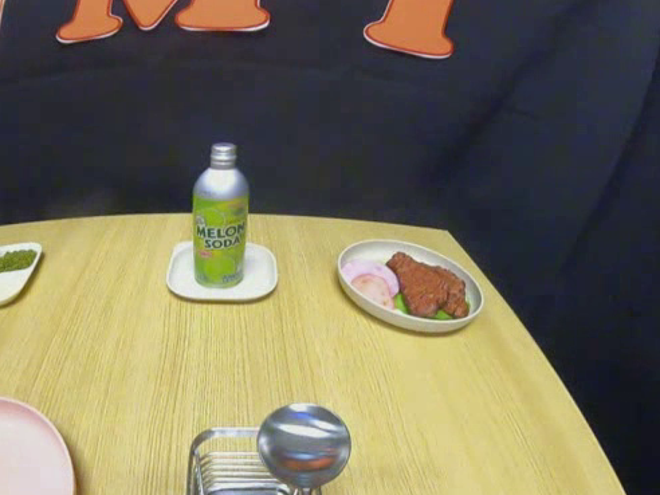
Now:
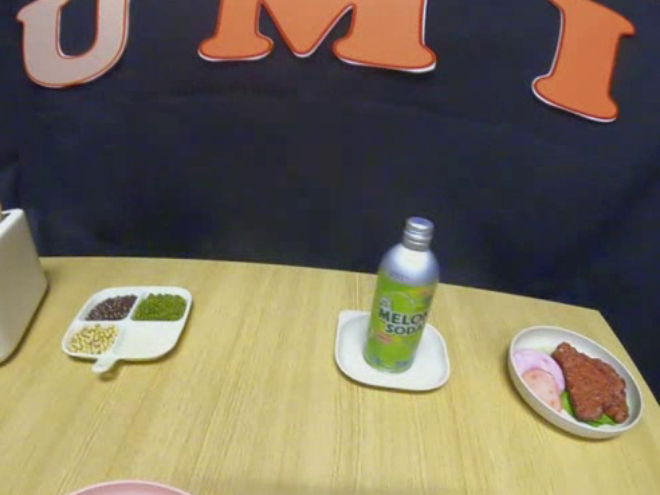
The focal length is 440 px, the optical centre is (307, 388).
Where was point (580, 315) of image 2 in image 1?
[424, 233]
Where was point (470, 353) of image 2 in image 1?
[302, 267]
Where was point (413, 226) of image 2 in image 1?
[218, 149]
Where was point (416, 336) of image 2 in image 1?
[237, 250]
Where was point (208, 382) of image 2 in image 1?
[49, 316]
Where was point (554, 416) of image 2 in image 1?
[386, 314]
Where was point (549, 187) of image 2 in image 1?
[385, 120]
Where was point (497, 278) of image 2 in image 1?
[343, 209]
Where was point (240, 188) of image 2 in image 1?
[91, 151]
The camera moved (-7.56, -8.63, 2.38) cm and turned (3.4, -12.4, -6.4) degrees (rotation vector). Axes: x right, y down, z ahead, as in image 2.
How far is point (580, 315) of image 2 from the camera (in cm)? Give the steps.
Same point in image 1: (424, 233)
Lens distortion: too large to triangulate
Estimated depth ≈ 63.3 cm
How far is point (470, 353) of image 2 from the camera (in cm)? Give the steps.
Same point in image 1: (302, 267)
Lens distortion: too large to triangulate
Estimated depth ≈ 53.2 cm
